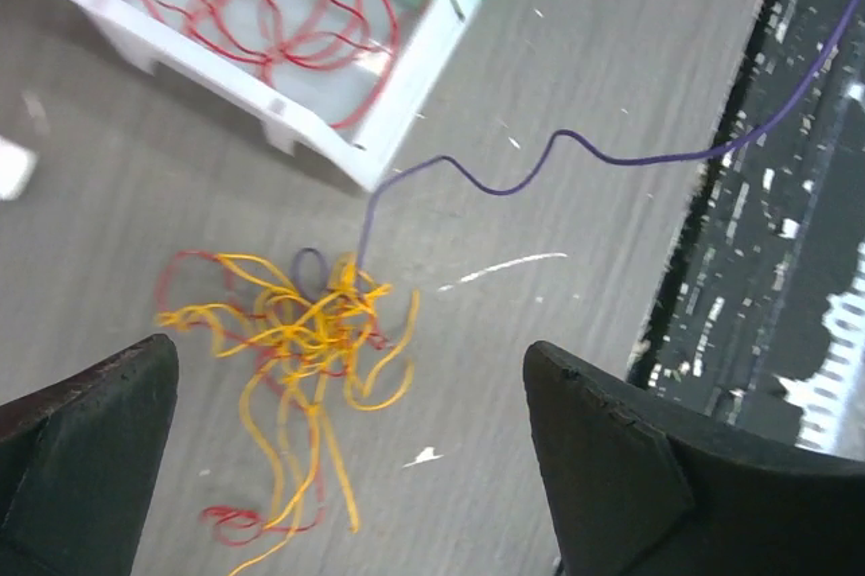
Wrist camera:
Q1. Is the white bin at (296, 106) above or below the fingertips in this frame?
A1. The white bin at (296, 106) appears above the fingertips in the frame.

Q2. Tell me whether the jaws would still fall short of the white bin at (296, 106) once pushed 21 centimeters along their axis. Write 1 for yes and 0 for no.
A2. 0

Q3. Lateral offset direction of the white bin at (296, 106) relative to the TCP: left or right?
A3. Left for the white bin at (296, 106).

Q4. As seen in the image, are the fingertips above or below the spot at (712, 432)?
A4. The fingertips appear above the spot at (712, 432) in the image.

